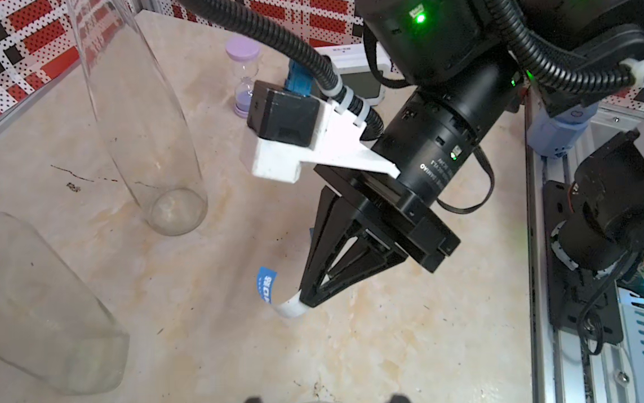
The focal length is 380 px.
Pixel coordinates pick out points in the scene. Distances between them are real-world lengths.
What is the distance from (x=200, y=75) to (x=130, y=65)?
0.33m

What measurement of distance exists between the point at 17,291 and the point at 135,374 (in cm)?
16.6

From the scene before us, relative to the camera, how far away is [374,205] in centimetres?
24.2

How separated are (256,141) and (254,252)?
0.837 feet

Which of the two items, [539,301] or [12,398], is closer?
[12,398]

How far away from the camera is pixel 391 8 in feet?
0.60

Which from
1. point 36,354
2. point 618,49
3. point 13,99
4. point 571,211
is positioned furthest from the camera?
point 13,99

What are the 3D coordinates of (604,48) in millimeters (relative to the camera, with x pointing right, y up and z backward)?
(134, 68, -179)

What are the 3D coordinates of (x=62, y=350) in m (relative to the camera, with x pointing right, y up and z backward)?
(-0.191, -0.103, -0.280)

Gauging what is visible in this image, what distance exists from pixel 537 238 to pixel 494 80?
30.9 cm

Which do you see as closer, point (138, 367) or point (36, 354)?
point (36, 354)

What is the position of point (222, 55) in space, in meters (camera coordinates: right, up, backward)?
(-0.167, 0.232, -0.646)

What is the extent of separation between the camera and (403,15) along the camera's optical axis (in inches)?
7.24

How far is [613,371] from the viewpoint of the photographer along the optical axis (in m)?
0.38

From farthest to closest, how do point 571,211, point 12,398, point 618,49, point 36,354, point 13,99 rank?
point 13,99, point 571,211, point 12,398, point 36,354, point 618,49

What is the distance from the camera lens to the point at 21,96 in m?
0.58

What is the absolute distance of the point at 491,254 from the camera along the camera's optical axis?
0.45m

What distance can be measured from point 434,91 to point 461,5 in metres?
0.06

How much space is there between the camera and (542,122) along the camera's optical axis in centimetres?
53.0

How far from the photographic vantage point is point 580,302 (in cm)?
40.9

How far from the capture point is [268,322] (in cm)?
39.0

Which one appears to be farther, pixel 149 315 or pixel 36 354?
pixel 149 315

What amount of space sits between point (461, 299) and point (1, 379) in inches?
17.85
